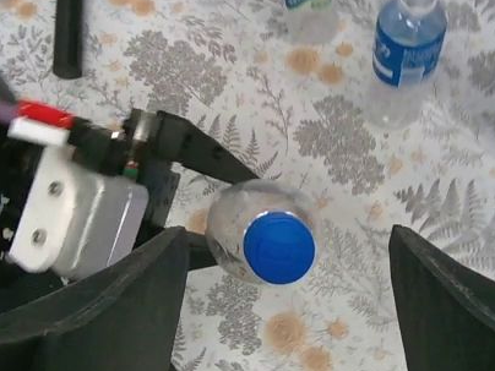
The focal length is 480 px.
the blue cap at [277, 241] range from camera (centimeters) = 20.3
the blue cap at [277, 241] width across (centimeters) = 3.0
